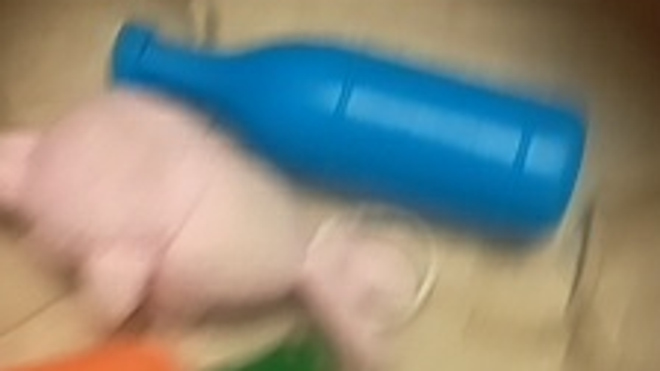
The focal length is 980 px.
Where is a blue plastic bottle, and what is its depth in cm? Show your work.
Location: (355, 122)
Opposite edges: (113, 60), (575, 181)
Apparent size = sqrt((575 - 113)^2 + (181 - 60)^2) = 478 px
Real size ≈ 11.1 cm
Distance = focal length * real size / apparent size = 980 * 11.1 / 478 = 22.8 cm
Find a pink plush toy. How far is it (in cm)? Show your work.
Location: (172, 225)
Opposite edges: (13, 130), (376, 366)
Apparent size = sqrt((376 - 13)^2 + (366 - 130)^2) = 433 px
Real size ≈ 9.7 cm
Distance = focal length * real size / apparent size = 980 * 9.7 / 433 = 22.0 cm
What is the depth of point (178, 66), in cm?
22.9
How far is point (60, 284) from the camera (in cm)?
23.6
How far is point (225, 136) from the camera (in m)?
0.23
